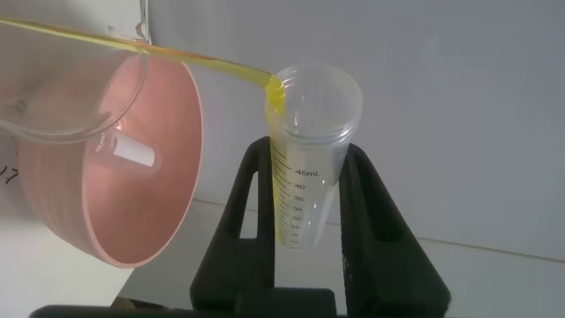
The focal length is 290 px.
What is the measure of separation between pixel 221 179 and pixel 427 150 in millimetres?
265

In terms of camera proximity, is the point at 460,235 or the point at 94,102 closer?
the point at 94,102

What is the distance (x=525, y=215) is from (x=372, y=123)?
0.858ft

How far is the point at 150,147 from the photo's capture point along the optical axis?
239 mm

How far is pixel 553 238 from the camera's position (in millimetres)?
399

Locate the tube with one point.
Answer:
(309,150)

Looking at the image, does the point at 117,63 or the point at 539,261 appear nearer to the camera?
the point at 117,63

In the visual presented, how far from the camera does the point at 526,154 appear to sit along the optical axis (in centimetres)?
32.3

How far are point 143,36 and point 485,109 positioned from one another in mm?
354

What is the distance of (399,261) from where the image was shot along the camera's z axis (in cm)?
7.3

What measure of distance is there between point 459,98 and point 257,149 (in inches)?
10.43

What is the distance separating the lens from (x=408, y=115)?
0.308m

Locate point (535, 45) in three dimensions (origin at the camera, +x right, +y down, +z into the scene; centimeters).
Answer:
(22.9, -10.5, 25.5)

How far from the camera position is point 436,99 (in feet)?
0.964

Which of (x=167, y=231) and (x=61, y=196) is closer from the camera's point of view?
(x=61, y=196)

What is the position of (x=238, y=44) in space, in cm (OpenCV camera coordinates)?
(-4.1, -11.7, 28.4)

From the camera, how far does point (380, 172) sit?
0.358m

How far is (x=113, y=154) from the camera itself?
191mm
